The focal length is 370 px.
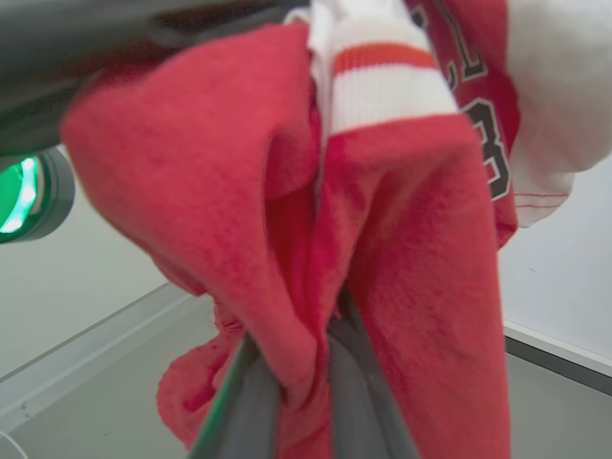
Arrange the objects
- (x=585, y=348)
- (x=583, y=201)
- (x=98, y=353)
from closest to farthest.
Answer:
(x=583, y=201) < (x=585, y=348) < (x=98, y=353)

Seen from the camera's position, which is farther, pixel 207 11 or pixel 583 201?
pixel 583 201

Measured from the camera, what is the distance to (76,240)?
63.8cm

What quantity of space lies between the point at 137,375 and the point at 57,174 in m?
0.649

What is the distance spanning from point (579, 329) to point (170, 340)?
76.3 cm

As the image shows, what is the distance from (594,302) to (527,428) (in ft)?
0.743

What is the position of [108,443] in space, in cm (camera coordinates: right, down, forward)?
(-30.7, 33.3, 54.3)

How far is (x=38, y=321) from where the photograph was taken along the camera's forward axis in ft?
2.032

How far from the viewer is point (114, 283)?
712 millimetres

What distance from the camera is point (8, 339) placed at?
59.0cm

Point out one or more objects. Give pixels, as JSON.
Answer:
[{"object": "clothing", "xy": [410, 265]}]

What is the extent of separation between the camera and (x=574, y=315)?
1.919ft

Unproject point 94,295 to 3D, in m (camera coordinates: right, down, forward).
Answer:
(-0.401, 0.126, 0.685)

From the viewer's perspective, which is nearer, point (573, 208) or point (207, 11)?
point (207, 11)

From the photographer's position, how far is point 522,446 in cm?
50.5

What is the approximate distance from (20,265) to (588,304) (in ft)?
3.027

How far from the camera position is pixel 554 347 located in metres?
0.627

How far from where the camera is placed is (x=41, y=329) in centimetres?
62.4
